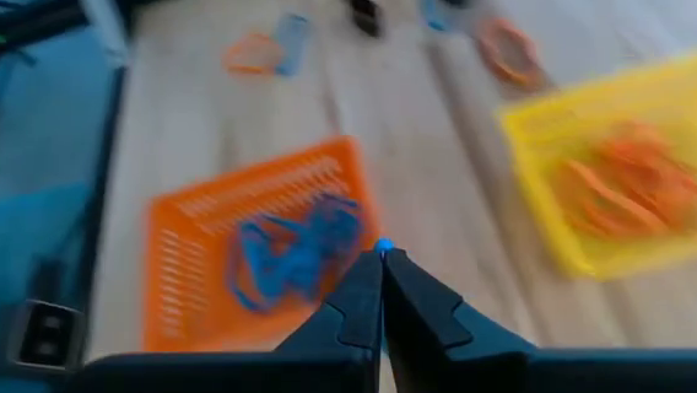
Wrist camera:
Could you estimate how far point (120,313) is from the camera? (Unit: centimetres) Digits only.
30.3
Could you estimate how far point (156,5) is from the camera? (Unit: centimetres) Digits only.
50.7
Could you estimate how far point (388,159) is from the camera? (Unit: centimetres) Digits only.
31.9
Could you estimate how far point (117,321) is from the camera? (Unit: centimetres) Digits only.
30.1
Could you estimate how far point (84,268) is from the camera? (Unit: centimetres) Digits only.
33.2
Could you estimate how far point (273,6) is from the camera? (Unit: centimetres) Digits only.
44.8
